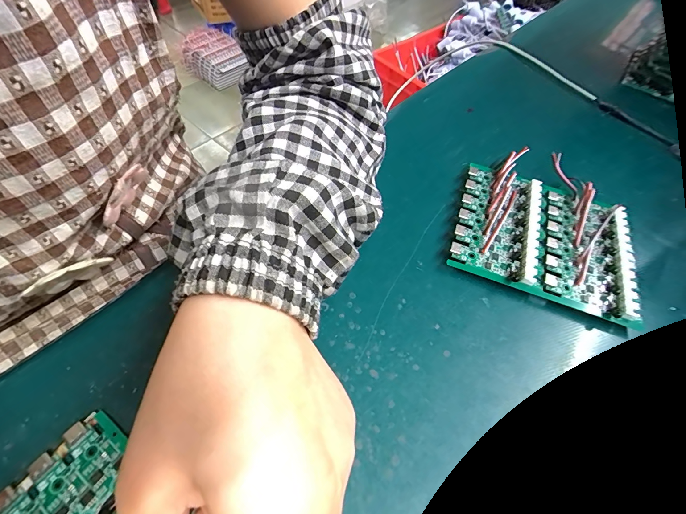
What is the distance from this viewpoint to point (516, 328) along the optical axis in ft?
0.67

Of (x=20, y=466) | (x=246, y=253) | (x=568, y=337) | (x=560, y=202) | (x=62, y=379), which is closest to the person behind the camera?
(x=246, y=253)

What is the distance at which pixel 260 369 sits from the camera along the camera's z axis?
0.12m

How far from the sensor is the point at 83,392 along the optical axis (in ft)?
0.56

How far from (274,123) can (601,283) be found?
233mm

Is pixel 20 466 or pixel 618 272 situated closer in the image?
pixel 20 466

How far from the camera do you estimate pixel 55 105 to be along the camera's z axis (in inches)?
4.85

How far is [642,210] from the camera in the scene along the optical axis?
297 millimetres

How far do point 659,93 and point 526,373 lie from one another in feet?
1.19

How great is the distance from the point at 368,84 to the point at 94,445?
0.849 feet

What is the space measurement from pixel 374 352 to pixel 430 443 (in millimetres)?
54

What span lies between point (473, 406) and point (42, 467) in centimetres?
21.3

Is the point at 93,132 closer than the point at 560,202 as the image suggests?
Yes

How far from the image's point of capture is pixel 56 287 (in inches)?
7.11

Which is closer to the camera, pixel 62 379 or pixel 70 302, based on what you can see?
pixel 62 379

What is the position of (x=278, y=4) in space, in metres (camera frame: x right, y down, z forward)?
(-0.037, -0.147, 0.190)

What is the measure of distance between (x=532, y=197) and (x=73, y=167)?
28.0cm

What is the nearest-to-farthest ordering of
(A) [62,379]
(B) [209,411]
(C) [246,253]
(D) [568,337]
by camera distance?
(B) [209,411]
(C) [246,253]
(A) [62,379]
(D) [568,337]

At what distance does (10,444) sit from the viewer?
0.16m

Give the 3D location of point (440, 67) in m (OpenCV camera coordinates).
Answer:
(0.312, -0.607, 1.043)

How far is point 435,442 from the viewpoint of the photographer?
170mm

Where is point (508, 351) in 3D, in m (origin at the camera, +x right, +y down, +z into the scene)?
(0.100, 0.057, 0.198)

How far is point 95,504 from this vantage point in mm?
146
